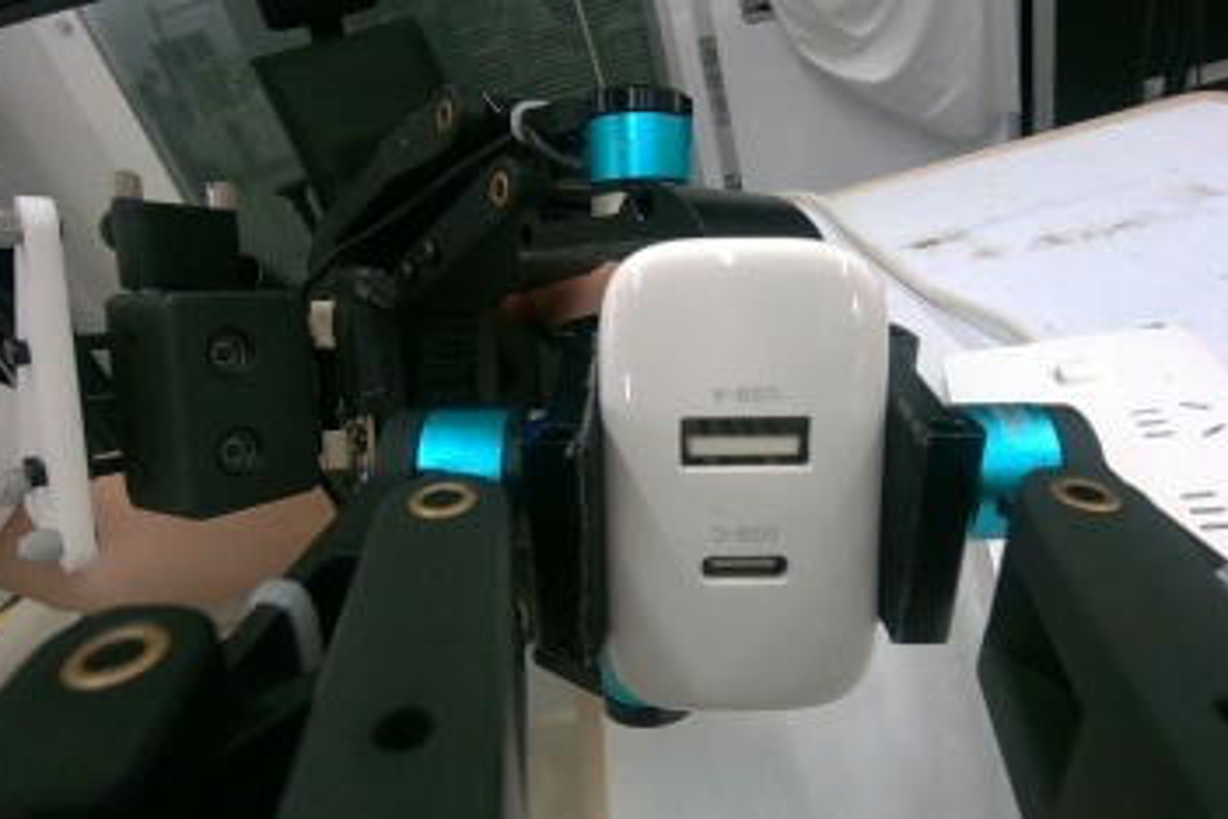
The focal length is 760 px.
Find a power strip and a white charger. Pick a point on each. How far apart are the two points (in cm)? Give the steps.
Power strip: at (1198, 449), depth ≈ 21.7 cm
White charger: at (739, 320), depth ≈ 9.3 cm
Offset in the image plane ≈ 14.6 cm
Depth offset = 21.7 − 9.3 = 12.4 cm
Distance = √(offset in the image plane² + depth offset²) = √(14.6² + 12.4²) = 19.2 cm
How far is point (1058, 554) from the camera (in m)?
0.068
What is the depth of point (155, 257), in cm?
14.5
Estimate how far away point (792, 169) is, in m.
1.921
